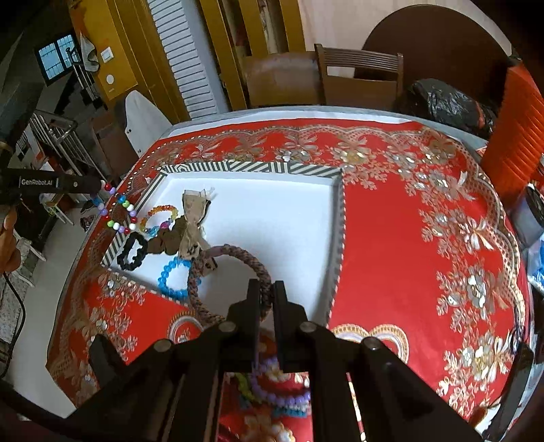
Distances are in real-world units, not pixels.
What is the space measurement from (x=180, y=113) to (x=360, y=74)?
1031mm

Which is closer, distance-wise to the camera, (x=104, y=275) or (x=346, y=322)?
(x=346, y=322)

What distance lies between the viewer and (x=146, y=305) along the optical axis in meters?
0.246

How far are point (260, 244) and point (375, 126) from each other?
0.407m

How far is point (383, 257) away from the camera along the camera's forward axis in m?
0.228

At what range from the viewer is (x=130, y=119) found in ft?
2.447

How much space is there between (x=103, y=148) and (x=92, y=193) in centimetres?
108.0

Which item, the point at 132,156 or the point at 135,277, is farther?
the point at 132,156

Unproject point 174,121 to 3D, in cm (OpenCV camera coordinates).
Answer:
(-52.9, -66.9, 104.9)

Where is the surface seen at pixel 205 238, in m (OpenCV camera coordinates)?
(-0.081, 0.009, 0.290)

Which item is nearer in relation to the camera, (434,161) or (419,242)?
(419,242)

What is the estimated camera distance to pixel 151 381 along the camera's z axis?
0.146 ft

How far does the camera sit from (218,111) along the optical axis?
1033 mm

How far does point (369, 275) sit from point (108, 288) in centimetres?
38.9

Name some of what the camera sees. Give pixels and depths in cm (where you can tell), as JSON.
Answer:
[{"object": "black scrunchie", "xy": [133, 252], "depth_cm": 30.2}, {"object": "black bag", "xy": [449, 102]}, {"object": "black pouch", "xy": [102, 354]}, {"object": "orange container", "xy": [520, 136]}, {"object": "purple bead bracelet", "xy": [282, 398]}, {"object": "blue bracelet", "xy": [170, 279]}]

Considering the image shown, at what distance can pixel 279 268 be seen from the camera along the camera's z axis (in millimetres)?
244

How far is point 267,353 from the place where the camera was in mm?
190

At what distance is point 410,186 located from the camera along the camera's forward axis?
28.2cm
